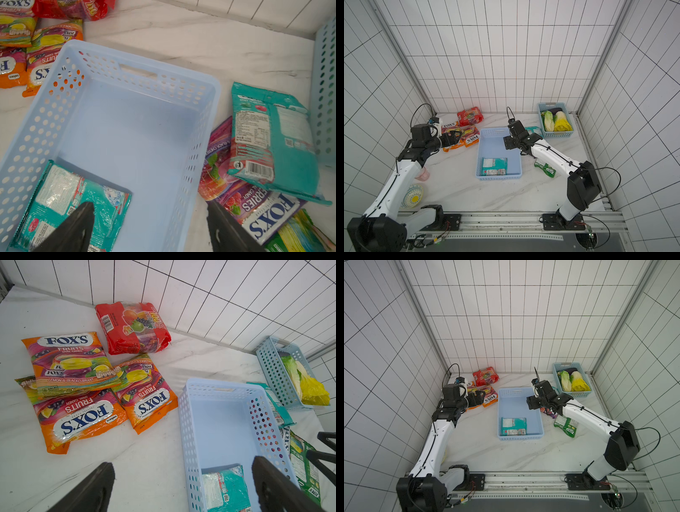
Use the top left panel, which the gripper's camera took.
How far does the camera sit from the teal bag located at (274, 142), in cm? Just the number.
24.8

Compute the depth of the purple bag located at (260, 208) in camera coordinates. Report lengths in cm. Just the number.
23.3

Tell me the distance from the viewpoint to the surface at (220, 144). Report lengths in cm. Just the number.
26.3

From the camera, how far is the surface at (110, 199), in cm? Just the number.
23.1

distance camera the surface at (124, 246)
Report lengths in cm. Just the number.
22.8

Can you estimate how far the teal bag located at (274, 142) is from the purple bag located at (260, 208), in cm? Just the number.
9.4

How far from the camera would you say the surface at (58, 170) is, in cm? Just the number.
23.4

